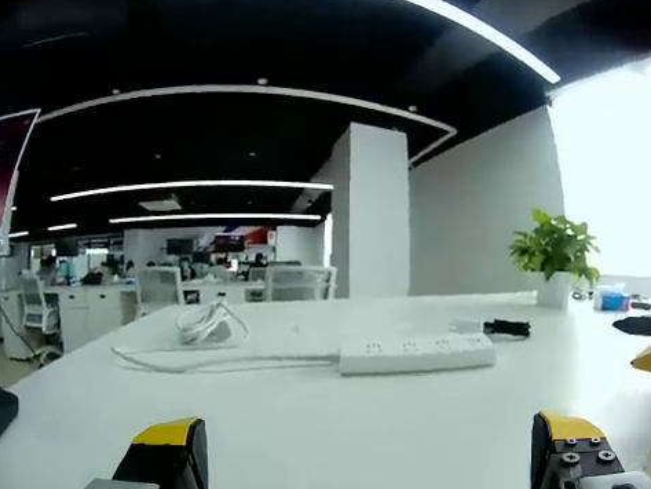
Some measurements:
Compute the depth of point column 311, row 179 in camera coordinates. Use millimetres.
About 4942 mm.

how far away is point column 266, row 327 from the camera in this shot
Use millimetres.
About 604 mm.

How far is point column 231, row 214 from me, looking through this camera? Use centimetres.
About 541.8 cm.

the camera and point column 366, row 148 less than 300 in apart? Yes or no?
Yes.

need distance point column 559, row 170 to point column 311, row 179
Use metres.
About 3.807 m.

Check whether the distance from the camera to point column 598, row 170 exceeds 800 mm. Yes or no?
Yes.

